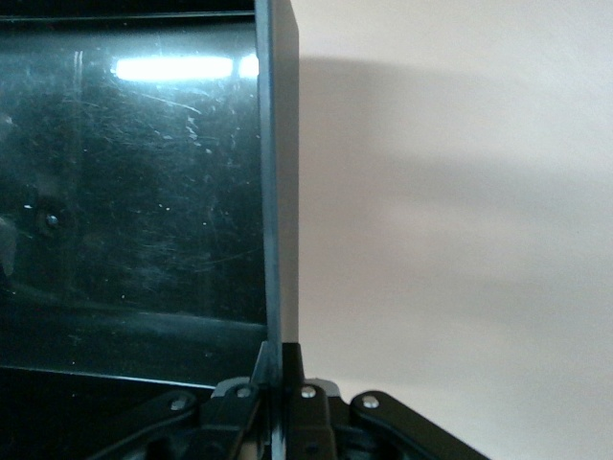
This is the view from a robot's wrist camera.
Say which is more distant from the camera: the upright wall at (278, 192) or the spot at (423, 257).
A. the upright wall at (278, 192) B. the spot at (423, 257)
B
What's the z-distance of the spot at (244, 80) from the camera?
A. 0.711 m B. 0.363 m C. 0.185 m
C
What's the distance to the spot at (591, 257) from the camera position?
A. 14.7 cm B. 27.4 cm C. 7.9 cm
B
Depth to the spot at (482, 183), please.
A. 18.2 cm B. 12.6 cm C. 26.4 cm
C
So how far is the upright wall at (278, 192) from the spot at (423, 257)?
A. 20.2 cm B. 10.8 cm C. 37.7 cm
A
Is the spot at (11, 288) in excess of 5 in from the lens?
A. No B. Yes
B
